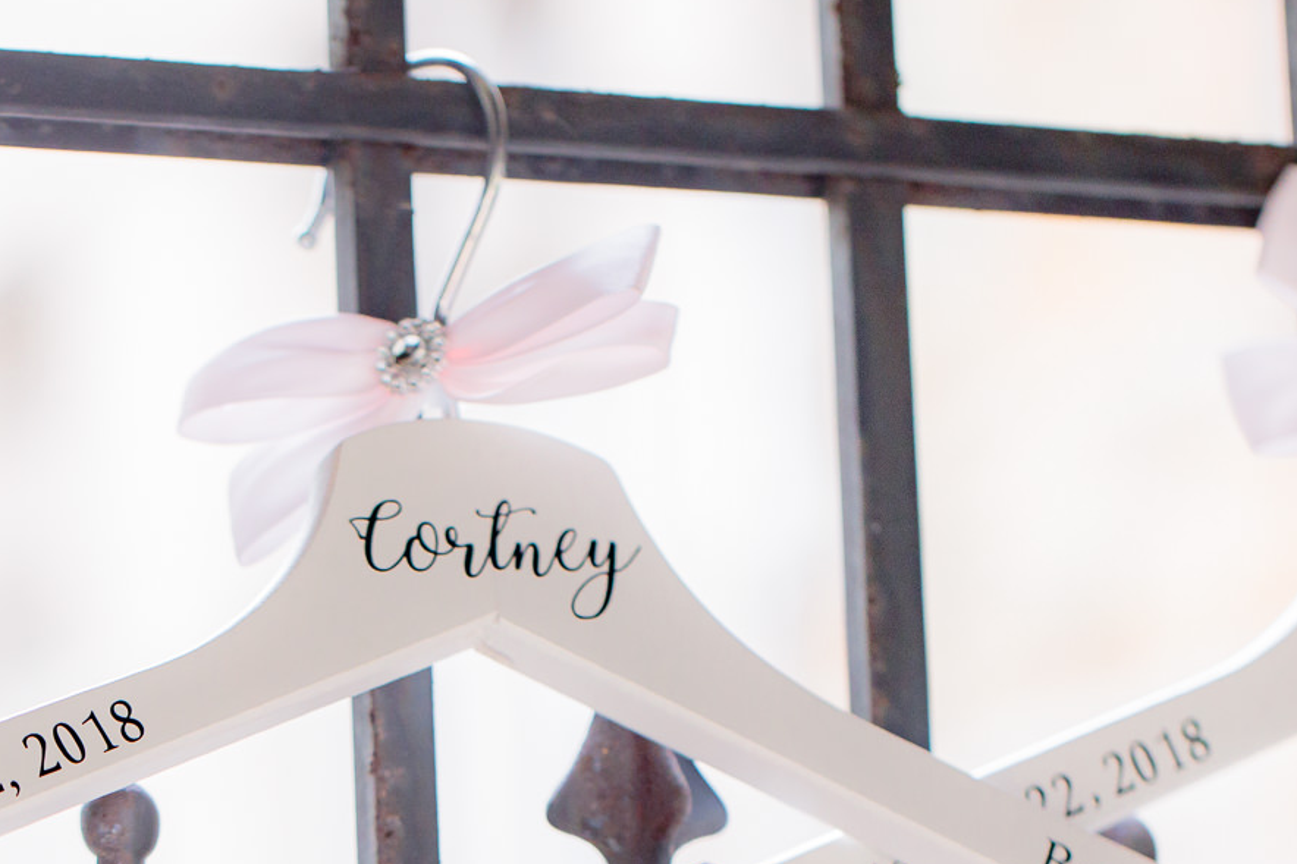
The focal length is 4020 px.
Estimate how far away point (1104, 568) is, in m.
1.180
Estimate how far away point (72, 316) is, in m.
1.103
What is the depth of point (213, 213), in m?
1.092
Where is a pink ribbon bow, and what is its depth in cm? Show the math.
Location: (417, 373)
Edge pixels: (200, 439), (669, 307)
Apparent size = √((669 − 200)² + (439 − 307)²) = 487 px
True size ≈ 11.1 cm
Distance = focal length × true size ÷ apparent size = 4020 × 11.1 ÷ 487 = 91.6 cm
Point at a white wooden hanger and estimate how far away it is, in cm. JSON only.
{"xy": [561, 628], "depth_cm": 87.3}
